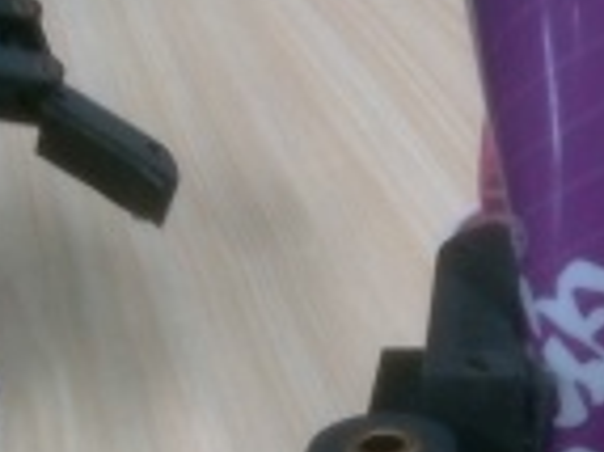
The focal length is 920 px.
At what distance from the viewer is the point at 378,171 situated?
313mm

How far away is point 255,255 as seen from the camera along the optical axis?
29.9 centimetres

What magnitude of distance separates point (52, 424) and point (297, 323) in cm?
7.2

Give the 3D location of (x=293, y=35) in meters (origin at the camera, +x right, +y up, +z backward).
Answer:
(-0.002, 0.078, -0.385)

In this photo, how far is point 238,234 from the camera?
30.8cm

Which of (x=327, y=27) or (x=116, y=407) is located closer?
(x=116, y=407)

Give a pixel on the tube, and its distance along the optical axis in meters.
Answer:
(601, 48), 0.071 meters

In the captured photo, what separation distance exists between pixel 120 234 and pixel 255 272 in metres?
0.06

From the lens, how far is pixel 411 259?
279 millimetres

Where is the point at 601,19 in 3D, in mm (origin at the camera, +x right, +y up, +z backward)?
(24, 17, -71)

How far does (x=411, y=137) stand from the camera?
320mm

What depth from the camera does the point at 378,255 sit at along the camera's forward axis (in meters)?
0.28

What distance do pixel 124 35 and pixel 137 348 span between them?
0.589 feet

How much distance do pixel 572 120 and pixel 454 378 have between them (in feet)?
0.08

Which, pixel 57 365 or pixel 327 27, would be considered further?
pixel 327 27

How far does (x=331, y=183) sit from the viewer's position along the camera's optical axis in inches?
12.37

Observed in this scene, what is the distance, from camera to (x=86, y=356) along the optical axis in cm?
28.8
